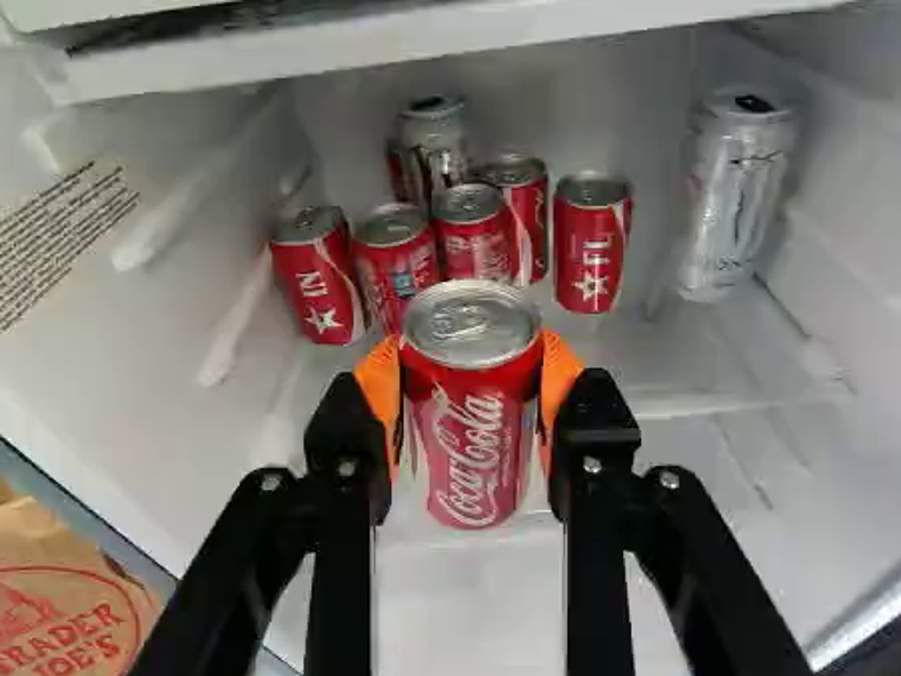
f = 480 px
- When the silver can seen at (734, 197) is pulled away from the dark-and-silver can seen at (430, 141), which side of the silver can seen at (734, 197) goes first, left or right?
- Right.
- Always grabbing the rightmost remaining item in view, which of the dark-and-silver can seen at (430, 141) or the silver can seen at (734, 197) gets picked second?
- The dark-and-silver can.
